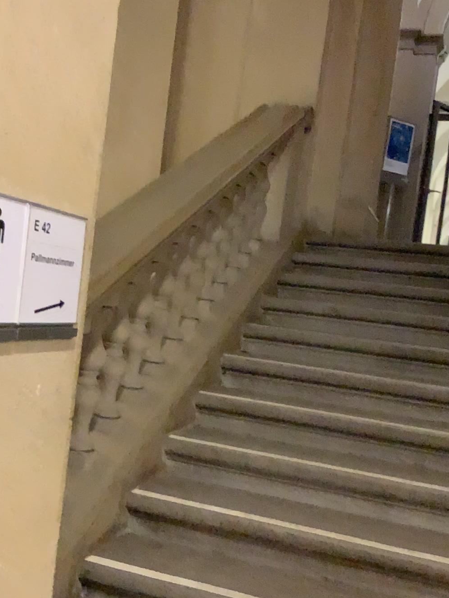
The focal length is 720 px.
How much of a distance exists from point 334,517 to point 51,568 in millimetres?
1390

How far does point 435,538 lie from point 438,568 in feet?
0.51

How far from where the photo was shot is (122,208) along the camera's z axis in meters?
2.98

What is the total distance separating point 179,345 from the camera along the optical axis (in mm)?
3395

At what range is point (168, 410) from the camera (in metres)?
3.07

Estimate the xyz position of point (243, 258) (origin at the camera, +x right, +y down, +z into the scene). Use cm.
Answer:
(11, -23, 419)

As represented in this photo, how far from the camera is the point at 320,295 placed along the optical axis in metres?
4.31

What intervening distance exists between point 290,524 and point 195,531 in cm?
35

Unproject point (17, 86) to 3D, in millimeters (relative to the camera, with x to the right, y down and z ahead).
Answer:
(-340, -348, 1198)

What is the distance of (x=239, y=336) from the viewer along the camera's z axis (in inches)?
154

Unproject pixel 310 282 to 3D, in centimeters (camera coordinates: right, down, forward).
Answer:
(53, -10, 451)

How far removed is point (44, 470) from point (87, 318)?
47.7 inches

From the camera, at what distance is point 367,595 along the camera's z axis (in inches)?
90.5

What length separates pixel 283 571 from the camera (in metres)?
2.41

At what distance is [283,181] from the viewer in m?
4.96

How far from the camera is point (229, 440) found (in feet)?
9.98

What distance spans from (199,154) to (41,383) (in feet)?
8.57

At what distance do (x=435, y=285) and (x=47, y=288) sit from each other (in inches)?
131
